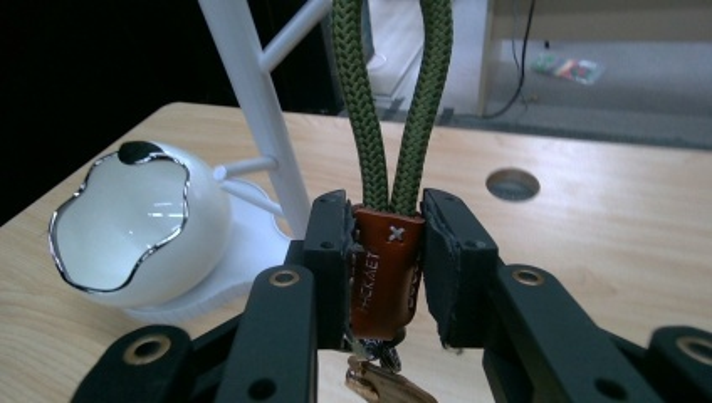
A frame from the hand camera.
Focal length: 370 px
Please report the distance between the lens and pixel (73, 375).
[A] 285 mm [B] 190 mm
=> A
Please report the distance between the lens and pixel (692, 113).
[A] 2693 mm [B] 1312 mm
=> B
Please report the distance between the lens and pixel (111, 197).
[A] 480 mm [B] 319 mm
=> B
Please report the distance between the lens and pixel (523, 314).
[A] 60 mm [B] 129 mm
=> A
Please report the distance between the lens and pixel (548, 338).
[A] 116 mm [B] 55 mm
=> B
